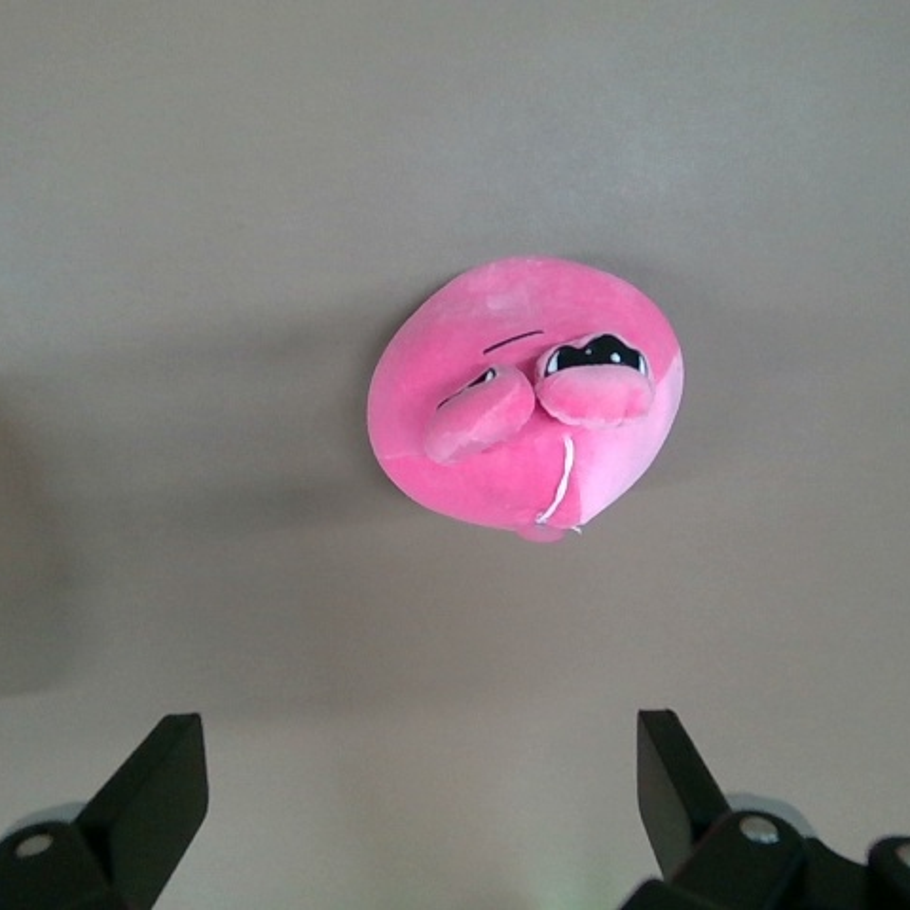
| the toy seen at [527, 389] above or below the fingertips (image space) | Above |
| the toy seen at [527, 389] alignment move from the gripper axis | Right: 0.04 m and up: 0.07 m |
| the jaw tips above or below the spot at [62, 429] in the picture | Below |
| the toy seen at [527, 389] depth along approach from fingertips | 0.19 m |
